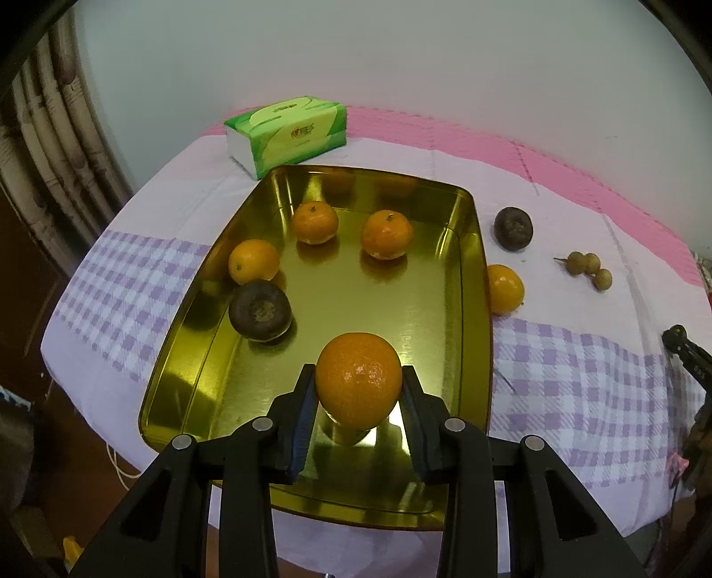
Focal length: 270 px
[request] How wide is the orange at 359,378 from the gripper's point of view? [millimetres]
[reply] 33 millimetres
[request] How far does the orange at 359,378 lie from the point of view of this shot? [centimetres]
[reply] 9.6 centimetres
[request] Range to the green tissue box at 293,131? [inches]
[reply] 10.3 inches
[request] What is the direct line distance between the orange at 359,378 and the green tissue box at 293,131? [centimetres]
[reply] 28.5 centimetres
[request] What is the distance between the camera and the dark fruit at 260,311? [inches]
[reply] 6.5 inches
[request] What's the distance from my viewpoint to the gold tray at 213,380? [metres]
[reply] 0.162 metres
